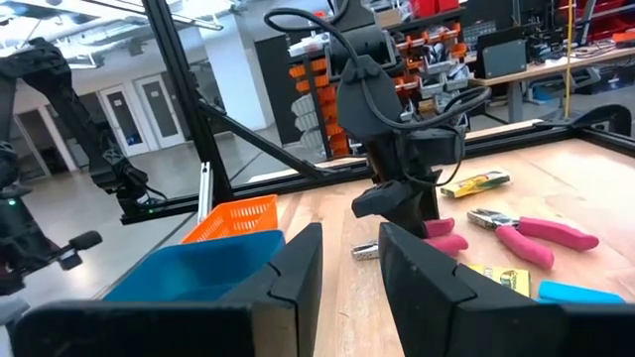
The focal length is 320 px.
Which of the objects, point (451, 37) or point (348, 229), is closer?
point (348, 229)

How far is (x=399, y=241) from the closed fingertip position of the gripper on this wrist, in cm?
2.4

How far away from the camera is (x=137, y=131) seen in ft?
14.273

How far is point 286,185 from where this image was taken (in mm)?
701

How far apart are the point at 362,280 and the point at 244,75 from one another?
4.647m

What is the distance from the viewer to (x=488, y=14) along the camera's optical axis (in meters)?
3.749

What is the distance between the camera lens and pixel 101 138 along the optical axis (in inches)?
27.51

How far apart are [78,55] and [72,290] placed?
10.646 ft

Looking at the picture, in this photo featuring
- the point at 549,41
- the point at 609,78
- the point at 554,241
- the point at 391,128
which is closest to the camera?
the point at 391,128

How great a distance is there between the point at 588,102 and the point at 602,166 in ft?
10.788

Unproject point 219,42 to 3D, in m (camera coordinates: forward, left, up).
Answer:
(4.441, 1.379, 1.923)

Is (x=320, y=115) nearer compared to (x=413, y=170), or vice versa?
(x=413, y=170)

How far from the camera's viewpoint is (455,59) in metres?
2.140

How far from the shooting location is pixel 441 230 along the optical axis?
1.304ft

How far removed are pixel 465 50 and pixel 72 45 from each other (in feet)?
14.792

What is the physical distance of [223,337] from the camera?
1.41 inches

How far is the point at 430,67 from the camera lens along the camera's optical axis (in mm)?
2109

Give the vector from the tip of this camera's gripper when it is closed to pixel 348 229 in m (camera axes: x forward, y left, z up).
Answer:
(0.379, -0.035, -0.056)

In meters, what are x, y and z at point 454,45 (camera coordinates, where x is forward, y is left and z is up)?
(2.139, -0.912, 0.908)

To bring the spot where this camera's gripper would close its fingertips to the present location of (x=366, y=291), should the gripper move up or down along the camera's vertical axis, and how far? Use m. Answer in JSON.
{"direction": "down", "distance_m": 0.102}

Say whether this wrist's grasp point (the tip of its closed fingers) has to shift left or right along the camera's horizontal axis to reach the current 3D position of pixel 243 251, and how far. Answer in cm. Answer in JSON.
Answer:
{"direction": "left", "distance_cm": 10.7}

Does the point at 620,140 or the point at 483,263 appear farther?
the point at 620,140

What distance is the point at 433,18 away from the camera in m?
2.048

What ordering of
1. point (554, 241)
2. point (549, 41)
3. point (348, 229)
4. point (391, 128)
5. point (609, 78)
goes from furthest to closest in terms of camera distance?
point (609, 78) > point (549, 41) > point (348, 229) > point (554, 241) > point (391, 128)

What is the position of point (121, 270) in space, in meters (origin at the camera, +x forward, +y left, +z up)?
(2.298, 1.425, -0.648)

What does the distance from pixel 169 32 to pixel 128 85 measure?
4.301 metres

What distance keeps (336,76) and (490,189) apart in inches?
12.25
